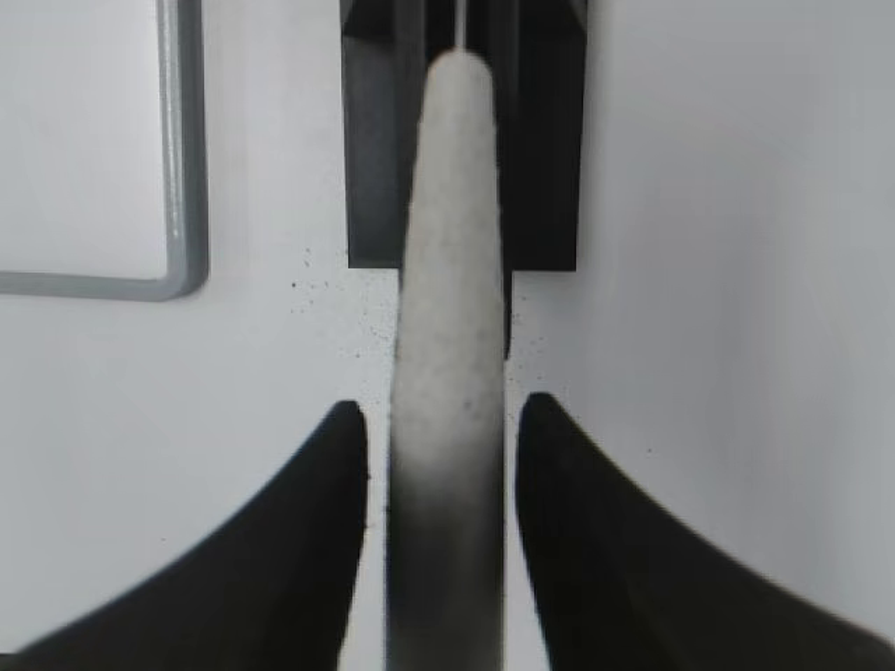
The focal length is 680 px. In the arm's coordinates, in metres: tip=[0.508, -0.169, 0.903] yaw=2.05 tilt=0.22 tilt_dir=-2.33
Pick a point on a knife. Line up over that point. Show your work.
Knife: pixel (448, 280)
Where the gripper would land: (443, 453)
Gap right in the image ~ 0.001 m
Gap up in the image ~ 0.033 m
Image right, in the arm's axes = (cos(yaw), sin(yaw)) = (cos(2.05), sin(2.05)) = (-0.461, 0.887)
Image up, in the arm's axes = (-sin(yaw), cos(yaw)) = (-0.887, -0.461)
Move = gap right * image right + gap up * image up = 0.001 * (-0.461, 0.887) + 0.033 * (-0.887, -0.461) = (-0.030, -0.014) m
Goal = tip + move = (0.508, -0.169) + (-0.030, -0.014) = (0.478, -0.183) m
Distance to move = sqrt((-0.030)**2 + (-0.014)**2) = 0.033 m
Lined up before the move (within 0.02 m)? 0.033 >= 0.02, so no
